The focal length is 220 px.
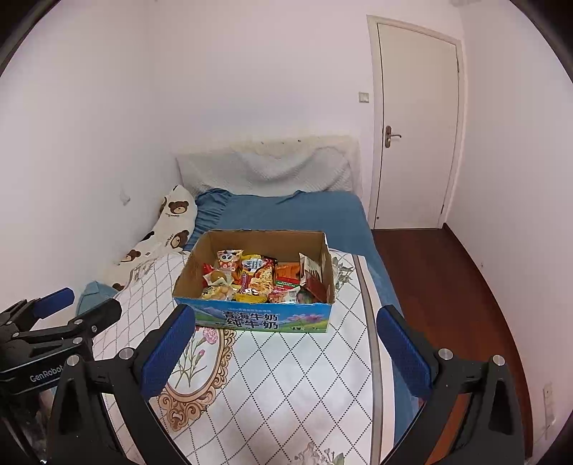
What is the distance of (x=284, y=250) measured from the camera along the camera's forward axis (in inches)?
24.53

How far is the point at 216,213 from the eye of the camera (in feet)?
5.25

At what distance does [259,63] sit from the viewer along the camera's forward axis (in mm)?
1228

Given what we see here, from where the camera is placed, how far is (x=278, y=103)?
142.6 cm

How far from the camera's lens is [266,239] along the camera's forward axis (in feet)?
1.98

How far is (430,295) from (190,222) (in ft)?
6.05

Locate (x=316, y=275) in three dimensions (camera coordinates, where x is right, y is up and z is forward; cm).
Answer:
(8.2, -8.5, 55.9)

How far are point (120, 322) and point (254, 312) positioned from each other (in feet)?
1.48

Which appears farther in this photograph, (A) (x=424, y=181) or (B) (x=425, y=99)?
(A) (x=424, y=181)

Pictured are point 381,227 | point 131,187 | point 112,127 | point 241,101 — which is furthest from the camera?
point 381,227

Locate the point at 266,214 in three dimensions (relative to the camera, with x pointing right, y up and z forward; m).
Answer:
(-0.128, 0.195, 1.533)

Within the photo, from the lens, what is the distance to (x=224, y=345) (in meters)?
0.44

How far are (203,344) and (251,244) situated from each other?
0.30m

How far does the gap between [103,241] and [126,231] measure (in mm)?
210

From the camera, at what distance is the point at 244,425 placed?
301 mm

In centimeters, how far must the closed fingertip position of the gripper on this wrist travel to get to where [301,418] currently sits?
33.8

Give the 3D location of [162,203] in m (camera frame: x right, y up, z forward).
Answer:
(-0.956, 0.299, 1.519)

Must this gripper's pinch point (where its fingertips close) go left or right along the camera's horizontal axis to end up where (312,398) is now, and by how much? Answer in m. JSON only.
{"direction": "right", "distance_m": 0.052}

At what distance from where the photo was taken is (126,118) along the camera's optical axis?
103.2cm

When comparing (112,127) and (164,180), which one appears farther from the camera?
(164,180)

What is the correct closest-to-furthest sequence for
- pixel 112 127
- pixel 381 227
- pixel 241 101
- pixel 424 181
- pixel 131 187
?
1. pixel 112 127
2. pixel 131 187
3. pixel 241 101
4. pixel 424 181
5. pixel 381 227

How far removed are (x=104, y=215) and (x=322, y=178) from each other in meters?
1.57

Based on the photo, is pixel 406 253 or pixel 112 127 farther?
pixel 406 253

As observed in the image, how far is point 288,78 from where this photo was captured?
1301mm

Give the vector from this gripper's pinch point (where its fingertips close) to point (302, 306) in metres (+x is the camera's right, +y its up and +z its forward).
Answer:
(0.031, -0.081, 0.262)

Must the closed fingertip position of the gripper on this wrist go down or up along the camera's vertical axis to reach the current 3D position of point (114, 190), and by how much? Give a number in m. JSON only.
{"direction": "up", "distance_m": 0.358}

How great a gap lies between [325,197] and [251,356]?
140.2 centimetres
